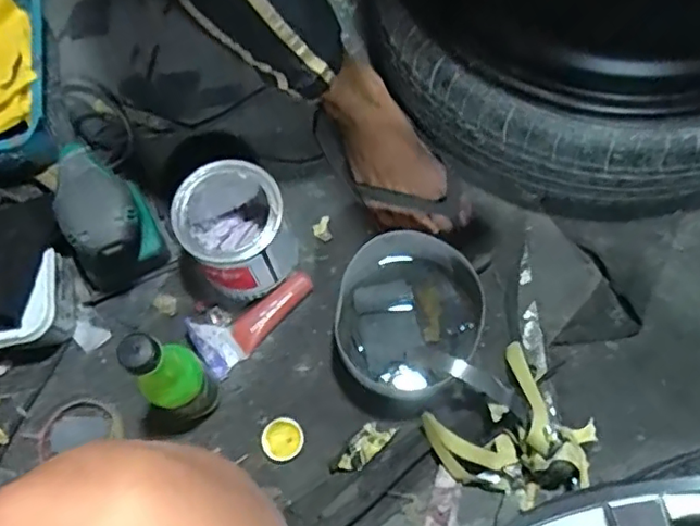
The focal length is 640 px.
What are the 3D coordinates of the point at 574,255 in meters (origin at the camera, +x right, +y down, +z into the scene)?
(0.251, -0.008, 0.713)

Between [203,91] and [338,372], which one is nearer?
[338,372]

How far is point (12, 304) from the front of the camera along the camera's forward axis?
2.132 ft

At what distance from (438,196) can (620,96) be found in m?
0.205

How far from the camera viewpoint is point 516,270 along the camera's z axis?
705 millimetres

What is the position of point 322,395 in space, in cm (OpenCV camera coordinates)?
(-2.9, 13.7, 66.4)

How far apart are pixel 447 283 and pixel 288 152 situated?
0.256 m

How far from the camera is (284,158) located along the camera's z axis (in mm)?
773

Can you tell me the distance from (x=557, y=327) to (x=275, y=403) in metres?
0.310

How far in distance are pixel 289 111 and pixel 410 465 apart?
435mm

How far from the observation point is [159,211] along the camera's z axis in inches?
28.89

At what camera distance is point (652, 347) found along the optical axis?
2.204 ft

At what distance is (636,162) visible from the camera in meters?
0.610

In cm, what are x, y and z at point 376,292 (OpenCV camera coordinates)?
(2.8, 3.1, 67.1)

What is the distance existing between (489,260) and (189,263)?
1.130ft

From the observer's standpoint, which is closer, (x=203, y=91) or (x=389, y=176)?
(x=389, y=176)

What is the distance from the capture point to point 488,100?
2.020 feet

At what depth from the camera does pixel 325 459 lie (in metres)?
0.646

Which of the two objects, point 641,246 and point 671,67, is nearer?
point 671,67

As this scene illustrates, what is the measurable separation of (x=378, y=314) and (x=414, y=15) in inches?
11.92

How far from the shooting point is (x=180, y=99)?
0.814 m

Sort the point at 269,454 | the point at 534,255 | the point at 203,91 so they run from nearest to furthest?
the point at 269,454, the point at 534,255, the point at 203,91

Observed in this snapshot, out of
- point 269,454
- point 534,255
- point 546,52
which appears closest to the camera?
point 546,52
